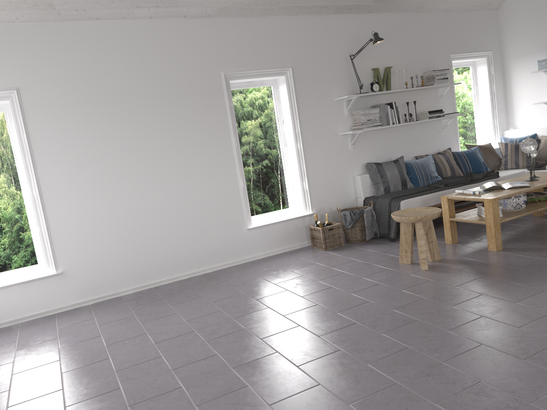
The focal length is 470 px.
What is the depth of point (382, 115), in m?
5.789
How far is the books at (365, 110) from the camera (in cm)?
574.5
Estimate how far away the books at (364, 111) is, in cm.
576.0
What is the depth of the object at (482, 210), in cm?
456.1
